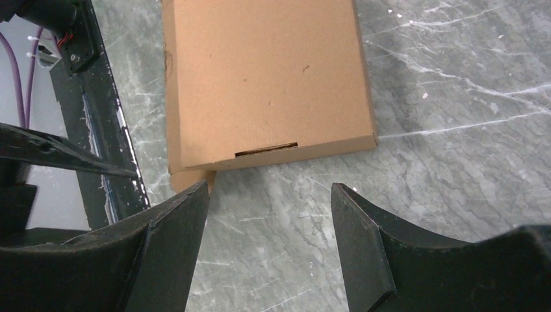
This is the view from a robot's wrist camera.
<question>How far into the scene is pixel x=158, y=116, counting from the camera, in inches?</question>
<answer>15.1</answer>
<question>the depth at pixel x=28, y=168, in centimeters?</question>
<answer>24.1</answer>
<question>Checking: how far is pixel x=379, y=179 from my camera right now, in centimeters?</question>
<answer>26.7</answer>
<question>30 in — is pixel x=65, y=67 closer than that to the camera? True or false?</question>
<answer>True</answer>
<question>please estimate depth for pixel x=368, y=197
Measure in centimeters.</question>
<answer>26.9</answer>
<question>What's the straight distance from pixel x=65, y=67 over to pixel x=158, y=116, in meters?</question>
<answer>0.225</answer>
